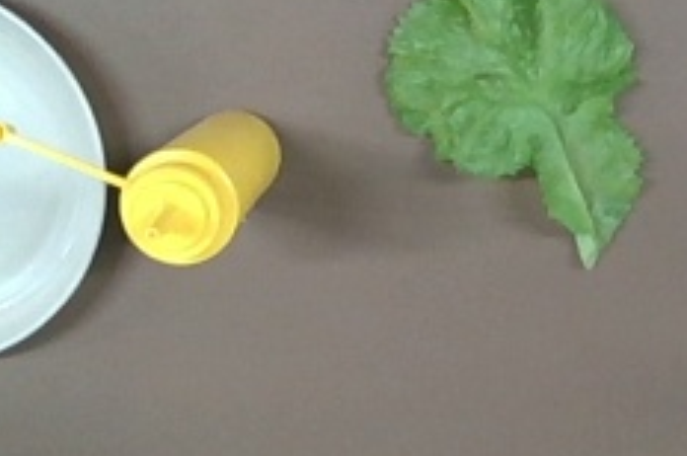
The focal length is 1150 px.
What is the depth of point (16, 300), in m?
0.591
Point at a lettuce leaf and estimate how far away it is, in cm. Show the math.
Position in the image: (516, 75)
Edges: (412, 0), (644, 169)
Size in pixels = √((644 − 412)² + (169 − 0)²) = 287 px
True size ≈ 14.6 cm
Depth = focal length × true size / size in pixels = 1150 × 14.6 / 287 = 58.5 cm
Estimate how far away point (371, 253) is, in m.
0.603
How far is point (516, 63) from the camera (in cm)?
57.3
